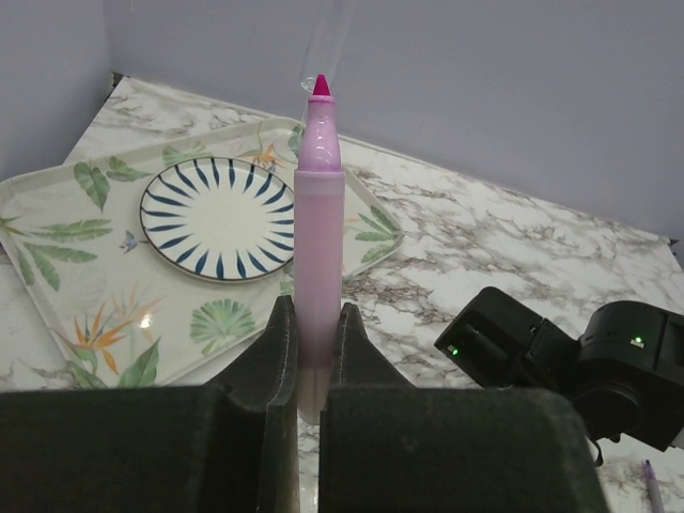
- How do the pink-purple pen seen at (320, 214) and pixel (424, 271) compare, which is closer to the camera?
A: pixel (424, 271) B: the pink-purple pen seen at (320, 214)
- B: the pink-purple pen seen at (320, 214)
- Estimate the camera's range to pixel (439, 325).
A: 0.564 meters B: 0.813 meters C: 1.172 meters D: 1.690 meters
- A: 0.564 meters
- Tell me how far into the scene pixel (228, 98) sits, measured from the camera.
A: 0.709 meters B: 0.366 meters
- A: 0.709 meters
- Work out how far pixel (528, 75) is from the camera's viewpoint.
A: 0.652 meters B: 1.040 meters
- A: 0.652 meters
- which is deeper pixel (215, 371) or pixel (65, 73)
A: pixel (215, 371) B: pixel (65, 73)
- B: pixel (65, 73)
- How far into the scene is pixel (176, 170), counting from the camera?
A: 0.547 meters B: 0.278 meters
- A: 0.547 meters
